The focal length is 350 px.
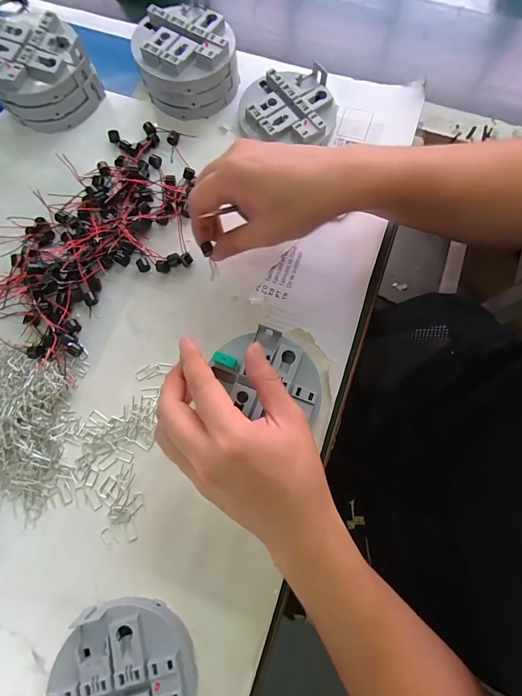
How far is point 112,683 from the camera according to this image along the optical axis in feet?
0.81

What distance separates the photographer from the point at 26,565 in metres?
0.29

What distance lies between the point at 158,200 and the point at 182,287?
0.324 feet

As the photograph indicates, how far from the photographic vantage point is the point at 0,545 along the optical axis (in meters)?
0.29

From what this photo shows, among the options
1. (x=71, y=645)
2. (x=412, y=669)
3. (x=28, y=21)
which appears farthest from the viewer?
(x=28, y=21)

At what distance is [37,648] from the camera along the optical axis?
272mm

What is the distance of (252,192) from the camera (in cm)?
24.5

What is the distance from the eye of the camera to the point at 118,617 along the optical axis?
0.26 m

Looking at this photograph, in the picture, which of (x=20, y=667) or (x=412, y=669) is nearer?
(x=412, y=669)

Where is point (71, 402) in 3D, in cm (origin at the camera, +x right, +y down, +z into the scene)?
(-17.0, 4.8, 31.0)

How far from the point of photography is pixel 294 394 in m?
0.29

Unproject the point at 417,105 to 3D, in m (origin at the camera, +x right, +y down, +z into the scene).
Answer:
(0.171, -0.266, 0.370)

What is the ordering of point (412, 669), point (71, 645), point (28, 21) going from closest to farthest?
point (412, 669) < point (71, 645) < point (28, 21)

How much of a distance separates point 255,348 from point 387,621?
0.665 ft

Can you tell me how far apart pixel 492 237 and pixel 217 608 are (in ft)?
1.28

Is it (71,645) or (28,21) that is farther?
(28,21)

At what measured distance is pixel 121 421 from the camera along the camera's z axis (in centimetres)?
30.8

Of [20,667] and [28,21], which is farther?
[28,21]

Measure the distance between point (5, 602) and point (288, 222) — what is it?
372 mm

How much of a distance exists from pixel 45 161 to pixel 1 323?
0.603 ft

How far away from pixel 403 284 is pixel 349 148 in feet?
3.24

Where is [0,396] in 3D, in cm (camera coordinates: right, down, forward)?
(-23.3, 4.2, 30.8)

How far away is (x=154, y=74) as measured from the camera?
13.09 inches
